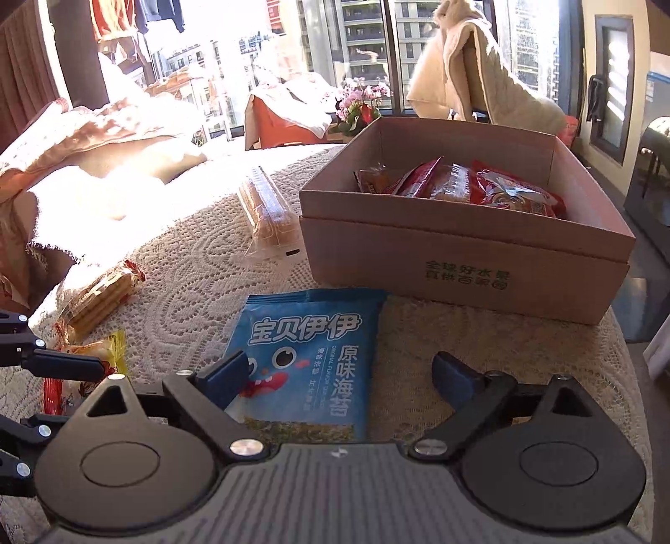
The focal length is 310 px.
Question: Tell which is farther away: the pink cardboard box at (461, 260) or the surface at (153, 273).
Answer: the surface at (153, 273)

Question: Need the farther of the blue seaweed packet at (310, 360) and the surface at (489, 101) from the camera.
Answer: the surface at (489, 101)

Question: hey which is further back, the surface at (522, 139) or the surface at (207, 196)
Answer: the surface at (207, 196)

Question: I'm trying to figure out if the surface at (258, 57) or the surface at (458, 329) is closer to the camera. Which?
Answer: the surface at (458, 329)

Question: What's the z-distance of the surface at (126, 324) from the camera?
Answer: roughly 20.5 cm

Question: distance the pink cardboard box at (461, 260) and the blue seaweed packet at (310, 360)
Answer: roughly 9.5 cm

